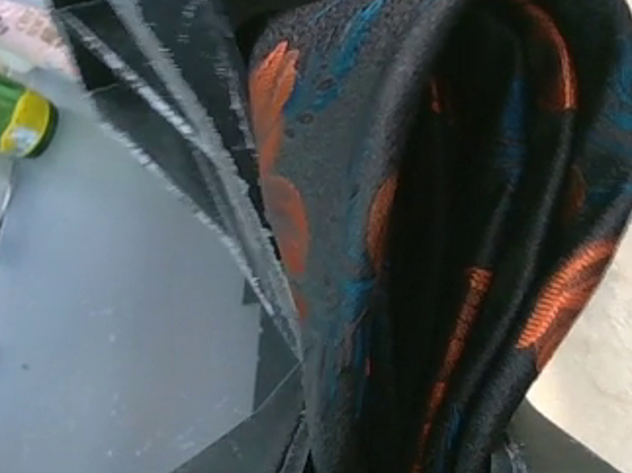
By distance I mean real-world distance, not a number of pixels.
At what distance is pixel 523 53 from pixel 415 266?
0.092 ft

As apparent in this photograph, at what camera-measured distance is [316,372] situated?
9.1 centimetres

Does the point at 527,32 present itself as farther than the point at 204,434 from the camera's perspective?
No

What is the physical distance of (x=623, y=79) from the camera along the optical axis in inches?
3.32

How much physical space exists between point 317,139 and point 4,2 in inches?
25.45

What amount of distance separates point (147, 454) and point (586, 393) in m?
0.30

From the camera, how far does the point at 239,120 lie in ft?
0.38

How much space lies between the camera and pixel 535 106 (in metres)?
0.09

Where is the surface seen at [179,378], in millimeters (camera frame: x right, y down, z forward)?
(-85, 90, 497)

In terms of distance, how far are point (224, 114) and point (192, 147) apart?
3.7 cm

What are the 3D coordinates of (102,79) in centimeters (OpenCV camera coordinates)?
(-4.2, -3.1, 16.0)

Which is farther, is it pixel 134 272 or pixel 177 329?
pixel 134 272

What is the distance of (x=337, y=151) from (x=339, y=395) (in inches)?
1.10

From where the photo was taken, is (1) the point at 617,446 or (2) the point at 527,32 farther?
(1) the point at 617,446

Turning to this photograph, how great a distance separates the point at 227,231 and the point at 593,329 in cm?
21.7

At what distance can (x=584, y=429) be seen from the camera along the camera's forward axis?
0.30 metres

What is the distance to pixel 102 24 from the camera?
145 millimetres

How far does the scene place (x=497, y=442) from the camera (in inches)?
3.69

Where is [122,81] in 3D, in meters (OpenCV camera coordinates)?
(-0.038, -0.031, 0.160)

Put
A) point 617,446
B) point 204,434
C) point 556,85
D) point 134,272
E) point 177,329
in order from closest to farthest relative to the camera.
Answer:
point 556,85 < point 617,446 < point 204,434 < point 177,329 < point 134,272

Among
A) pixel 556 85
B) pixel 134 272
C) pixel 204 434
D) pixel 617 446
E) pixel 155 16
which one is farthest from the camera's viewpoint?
pixel 134 272

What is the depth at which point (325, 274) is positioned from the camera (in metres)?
0.09

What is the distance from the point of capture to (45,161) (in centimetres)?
74.0
